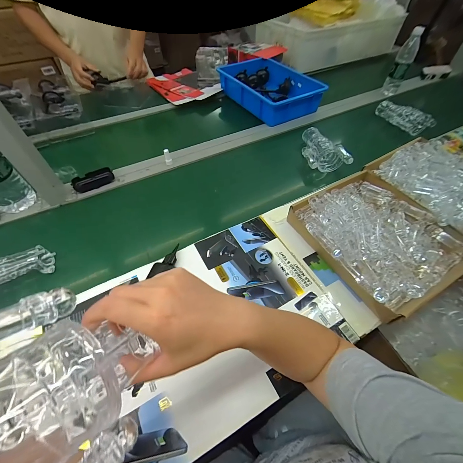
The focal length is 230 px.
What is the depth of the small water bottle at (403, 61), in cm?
101.4
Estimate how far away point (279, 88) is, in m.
0.93
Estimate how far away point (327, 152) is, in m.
0.72
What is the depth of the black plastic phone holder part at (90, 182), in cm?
67.2
